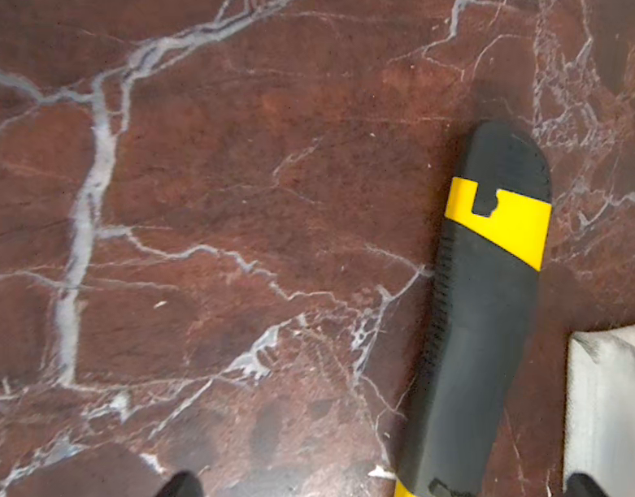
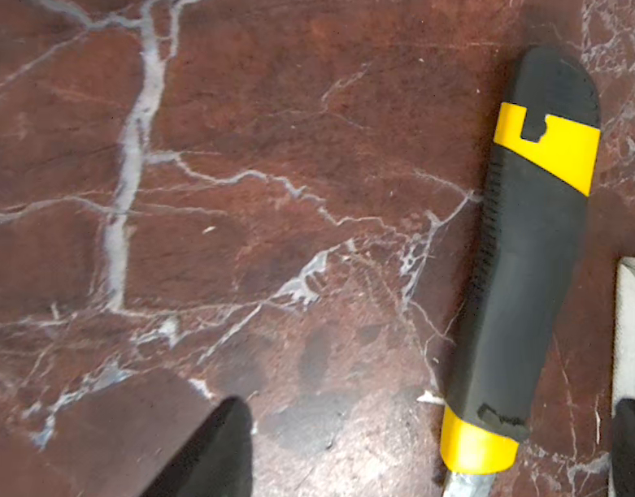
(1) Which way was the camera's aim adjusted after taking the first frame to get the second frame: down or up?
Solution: Down.
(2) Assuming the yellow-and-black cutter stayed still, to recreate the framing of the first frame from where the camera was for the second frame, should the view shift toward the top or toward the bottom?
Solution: Toward the top.
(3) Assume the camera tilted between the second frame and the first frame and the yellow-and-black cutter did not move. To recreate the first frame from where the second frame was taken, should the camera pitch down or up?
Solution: Up.
